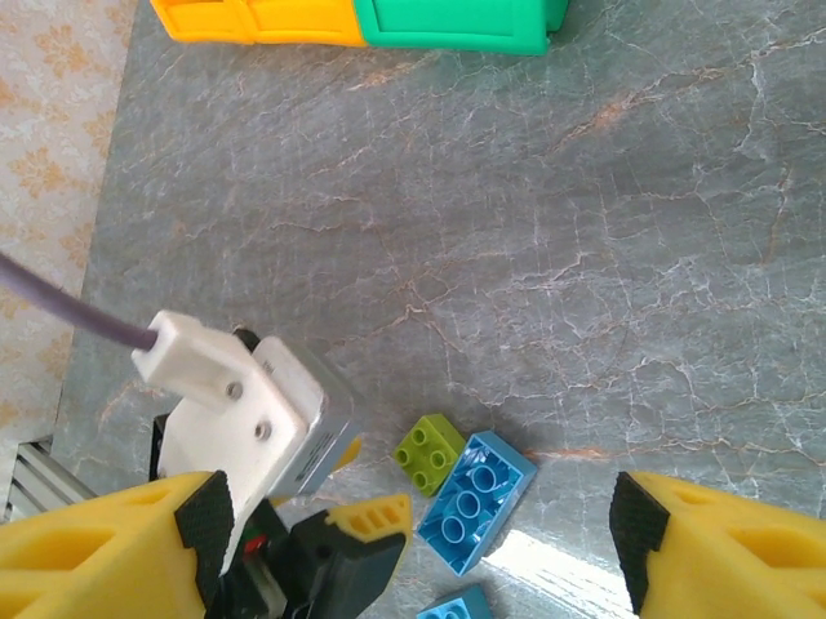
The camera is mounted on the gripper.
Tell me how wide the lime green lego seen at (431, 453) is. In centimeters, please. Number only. 3.7
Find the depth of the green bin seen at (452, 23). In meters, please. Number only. 0.265
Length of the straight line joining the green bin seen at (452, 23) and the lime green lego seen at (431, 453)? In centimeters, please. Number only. 22.8
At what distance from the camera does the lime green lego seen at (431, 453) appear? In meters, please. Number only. 0.268
